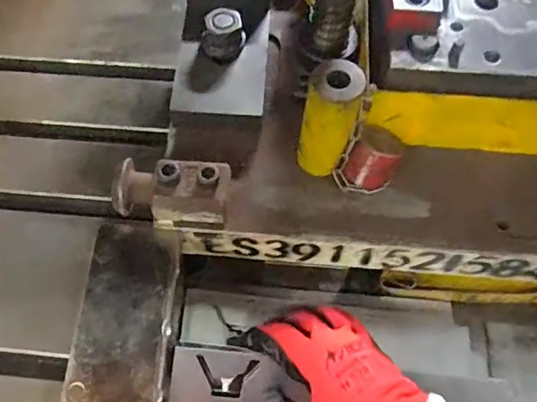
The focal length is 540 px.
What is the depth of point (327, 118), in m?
0.403
